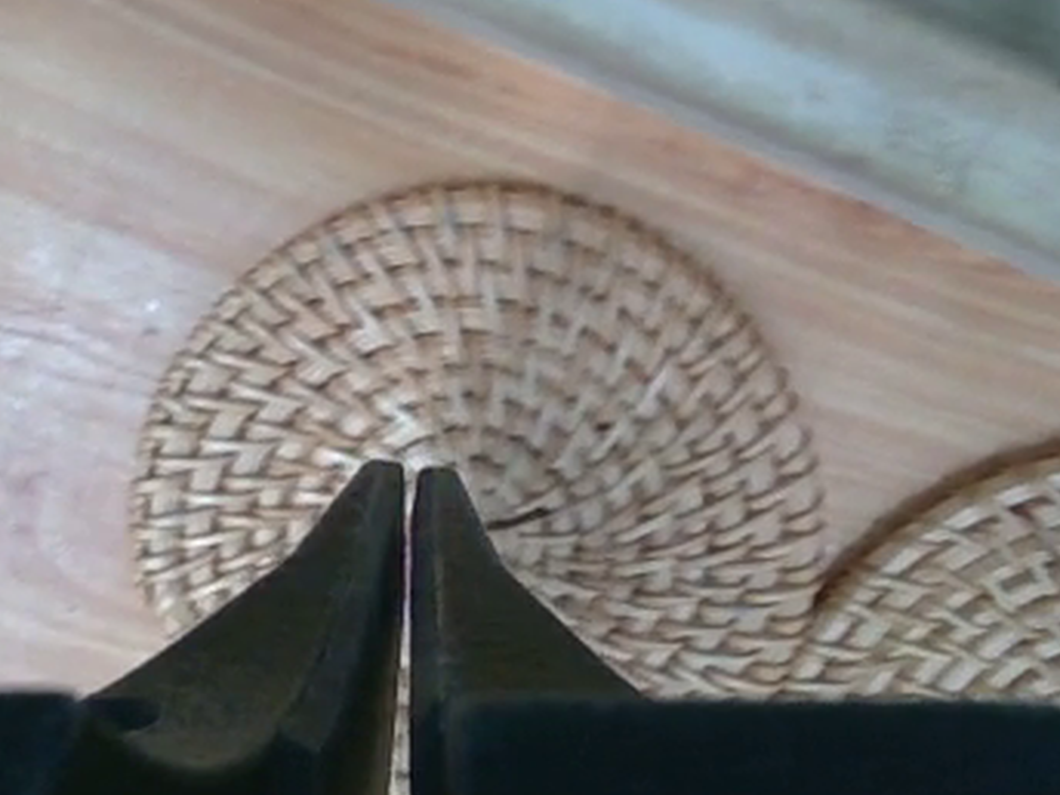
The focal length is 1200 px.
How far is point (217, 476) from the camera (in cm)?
17.2
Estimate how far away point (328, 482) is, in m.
0.173
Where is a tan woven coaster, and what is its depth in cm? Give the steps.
Position in the image: (513, 334)
Edges: (165, 381), (816, 468)
Span in pixels = √((816 − 165)² + (468 − 381)²) = 657 px
True span ≈ 9.5 cm
Distance from the camera = focal length × true span / span in pixels = 1200 × 9.5 / 657 = 17.4 cm
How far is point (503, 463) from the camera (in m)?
0.174
